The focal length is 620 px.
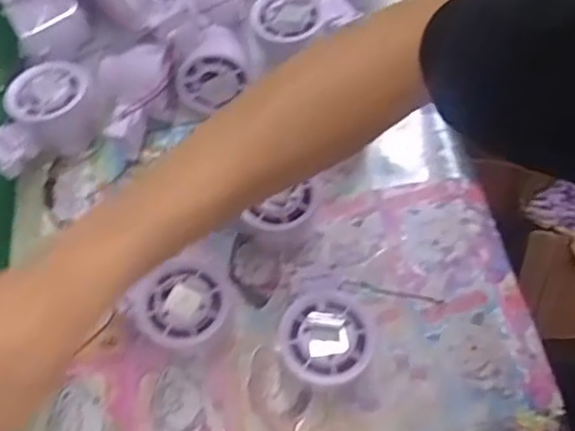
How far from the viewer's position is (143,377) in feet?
1.371

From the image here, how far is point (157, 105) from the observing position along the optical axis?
493 millimetres

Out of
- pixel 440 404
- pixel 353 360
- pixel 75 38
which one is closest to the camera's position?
pixel 353 360

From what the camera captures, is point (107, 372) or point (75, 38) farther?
point (75, 38)

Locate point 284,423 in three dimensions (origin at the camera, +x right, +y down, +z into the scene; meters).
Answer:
(-0.002, 0.136, 0.399)

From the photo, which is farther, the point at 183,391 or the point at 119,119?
the point at 119,119

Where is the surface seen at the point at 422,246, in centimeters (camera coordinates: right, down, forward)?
(9.9, 2.3, 45.5)

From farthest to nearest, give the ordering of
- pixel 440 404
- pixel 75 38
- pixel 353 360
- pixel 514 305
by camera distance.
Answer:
1. pixel 75 38
2. pixel 514 305
3. pixel 440 404
4. pixel 353 360

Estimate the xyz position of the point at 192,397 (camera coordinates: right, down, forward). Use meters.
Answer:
(-0.063, 0.122, 0.412)

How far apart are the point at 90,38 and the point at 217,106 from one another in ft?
0.414

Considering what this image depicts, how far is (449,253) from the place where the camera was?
45.4cm

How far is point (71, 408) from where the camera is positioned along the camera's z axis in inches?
15.89

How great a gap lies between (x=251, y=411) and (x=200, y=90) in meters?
0.246

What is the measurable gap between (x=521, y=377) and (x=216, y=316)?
211 mm

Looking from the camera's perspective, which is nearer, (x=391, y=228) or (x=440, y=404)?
(x=440, y=404)

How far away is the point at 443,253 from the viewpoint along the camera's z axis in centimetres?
45.4

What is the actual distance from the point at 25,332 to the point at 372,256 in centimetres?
25.3

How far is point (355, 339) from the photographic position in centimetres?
37.2

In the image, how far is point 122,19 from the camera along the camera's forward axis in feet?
1.727

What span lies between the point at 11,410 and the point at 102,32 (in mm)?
338

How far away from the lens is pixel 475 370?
1.361ft

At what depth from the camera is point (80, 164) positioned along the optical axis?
1.611 feet

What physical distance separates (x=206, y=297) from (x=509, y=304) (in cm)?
21.9
